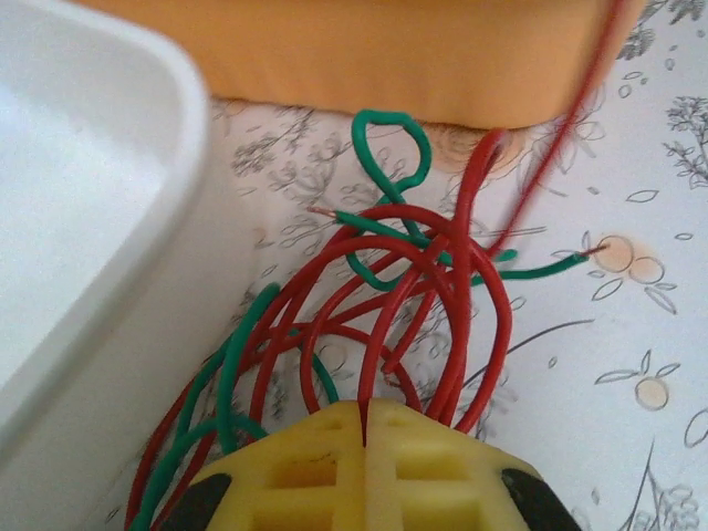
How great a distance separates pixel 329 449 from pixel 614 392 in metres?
0.09

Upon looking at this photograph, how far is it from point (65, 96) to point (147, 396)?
0.460ft

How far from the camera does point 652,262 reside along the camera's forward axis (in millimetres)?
130

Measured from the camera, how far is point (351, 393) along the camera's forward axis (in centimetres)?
12.8

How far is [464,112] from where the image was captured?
0.15 meters

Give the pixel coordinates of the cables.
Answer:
(409, 278)

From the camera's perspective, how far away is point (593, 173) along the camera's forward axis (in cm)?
14.7

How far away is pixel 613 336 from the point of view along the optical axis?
0.403 ft

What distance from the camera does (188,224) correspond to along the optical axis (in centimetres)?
9.7

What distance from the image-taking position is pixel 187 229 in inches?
3.84

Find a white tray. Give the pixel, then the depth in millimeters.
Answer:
(89, 222), 172 millimeters

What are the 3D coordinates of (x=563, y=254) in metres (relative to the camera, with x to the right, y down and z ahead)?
(0.065, -0.004, 0.136)

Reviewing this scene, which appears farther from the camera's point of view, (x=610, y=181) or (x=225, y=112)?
(x=225, y=112)

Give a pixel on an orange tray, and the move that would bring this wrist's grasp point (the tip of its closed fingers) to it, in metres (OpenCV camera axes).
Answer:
(365, 55), offset (0.001, -0.101, 0.042)

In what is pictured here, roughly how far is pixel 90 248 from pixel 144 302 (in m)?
0.09

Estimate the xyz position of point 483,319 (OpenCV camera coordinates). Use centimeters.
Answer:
(3.8, 1.6, 13.1)

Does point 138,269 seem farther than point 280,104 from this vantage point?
No

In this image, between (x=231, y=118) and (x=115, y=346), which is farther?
(x=231, y=118)

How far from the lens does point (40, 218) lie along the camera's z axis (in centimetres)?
17.8

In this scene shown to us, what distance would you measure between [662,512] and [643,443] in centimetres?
1.6
